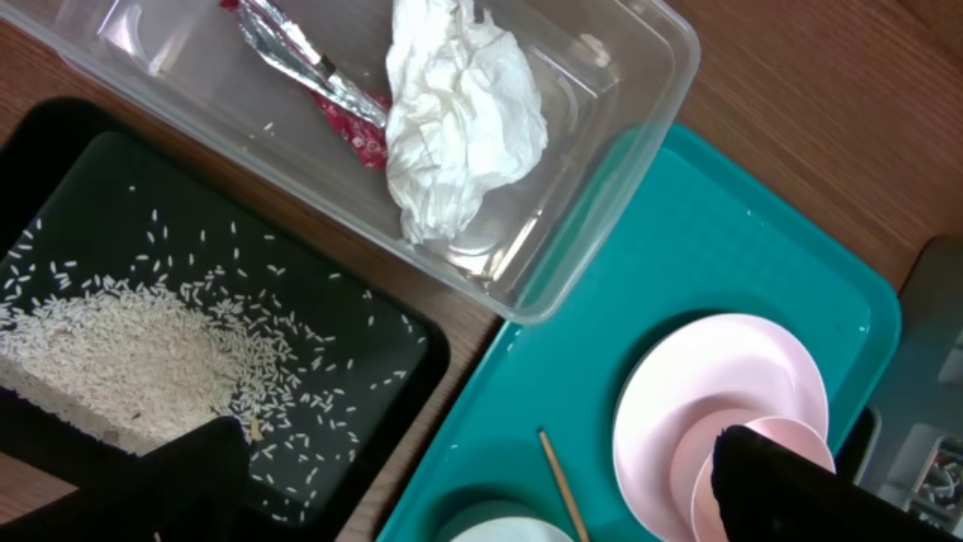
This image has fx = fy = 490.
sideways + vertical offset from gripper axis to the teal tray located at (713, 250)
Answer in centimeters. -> To center the teal tray located at (713, 250) on the tool axis, the gripper moves 18.2 cm to the right and 8.2 cm down.
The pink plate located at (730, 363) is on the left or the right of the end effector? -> The lateral correction needed for the pink plate located at (730, 363) is to the right.
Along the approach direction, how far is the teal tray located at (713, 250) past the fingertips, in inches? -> In the gripper's forward direction, the gap from the tips to the teal tray located at (713, 250) measures 11.2 in.
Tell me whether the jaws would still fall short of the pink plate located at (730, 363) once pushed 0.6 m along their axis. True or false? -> false
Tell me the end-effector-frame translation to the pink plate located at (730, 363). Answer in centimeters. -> In the end effector's own frame, reaching the pink plate located at (730, 363) takes a move of 19.6 cm to the right, 16.2 cm down and 24.5 cm forward.
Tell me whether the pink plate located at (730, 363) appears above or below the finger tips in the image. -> In the image, the pink plate located at (730, 363) is above the finger tips.
